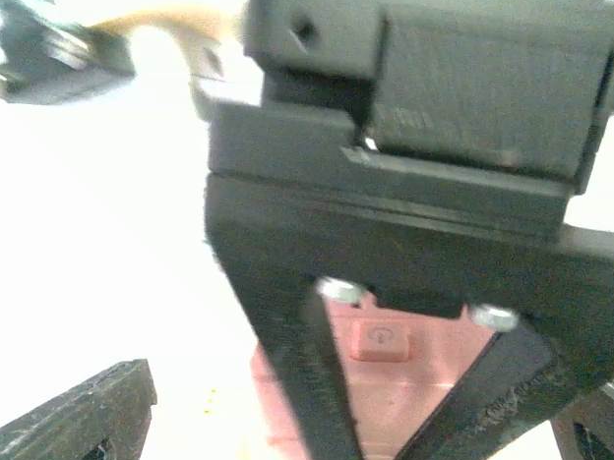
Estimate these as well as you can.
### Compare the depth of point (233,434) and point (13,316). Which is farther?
point (13,316)

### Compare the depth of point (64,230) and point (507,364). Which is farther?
point (64,230)

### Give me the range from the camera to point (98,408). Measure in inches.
3.1

